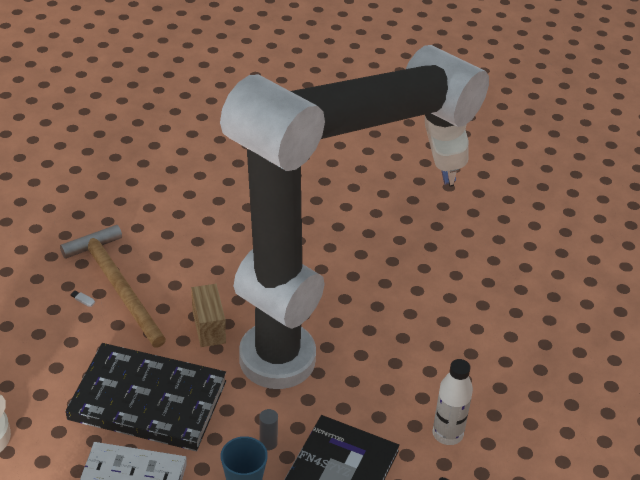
Q: What depth does the camera see the book at (x=147, y=396) at?
[a] 4.1 meters [b] 1.9 meters
A: [b] 1.9 meters
Q: Which is at a greater distance from the camera, the block at (x=208, y=315) or the spot at (x=503, y=179)?
[a] the block at (x=208, y=315) [b] the spot at (x=503, y=179)
A: [b] the spot at (x=503, y=179)
Q: ok so the spot at (x=480, y=209) and the cylinder at (x=268, y=428), which one is further away from the camera in this shot
[a] the spot at (x=480, y=209) [b] the cylinder at (x=268, y=428)
A: [a] the spot at (x=480, y=209)
Q: I'd like the distance from the camera to the spot at (x=266, y=97).
[a] 1.1 meters [b] 1.6 meters
A: [b] 1.6 meters
Q: Looking at this photo, what's the depth of the bottle at (x=453, y=404)?
[a] 1.1 meters [b] 2.8 meters [c] 4.5 meters [d] 1.8 meters
A: [d] 1.8 meters
Q: Depth to the spot at (x=297, y=299), please.
[a] 3.0 meters [b] 1.1 meters [c] 1.8 meters [d] 5.0 meters
A: [c] 1.8 meters
Q: Distance of the spot at (x=302, y=380) from camera < 1 meter?
[a] No [b] Yes
A: [a] No
